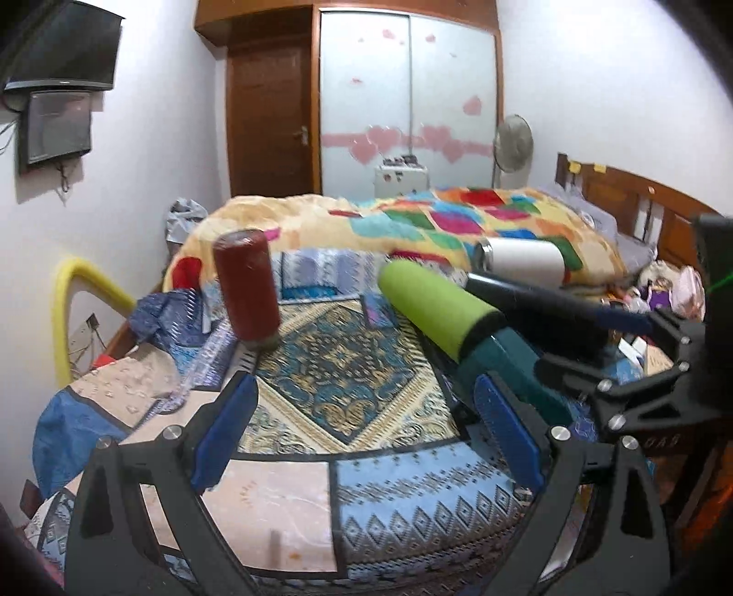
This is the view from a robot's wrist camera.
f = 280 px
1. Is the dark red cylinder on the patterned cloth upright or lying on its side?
Upright
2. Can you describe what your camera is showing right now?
Your gripper is open over a table covered with a patterned patchwork cloth holding a dark red cylinder and a green one, with a colourful bed, a wardrobe and a fan in the bedroom behind.
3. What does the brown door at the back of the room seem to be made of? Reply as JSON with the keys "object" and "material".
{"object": "brown door", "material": "wood"}
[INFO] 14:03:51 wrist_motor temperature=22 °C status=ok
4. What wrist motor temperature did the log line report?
22 °C
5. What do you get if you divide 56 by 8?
Dividing 56 by 8 gives 7.
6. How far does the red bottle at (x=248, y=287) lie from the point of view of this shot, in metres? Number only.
0.252
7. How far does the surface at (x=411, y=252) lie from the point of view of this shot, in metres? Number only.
0.620
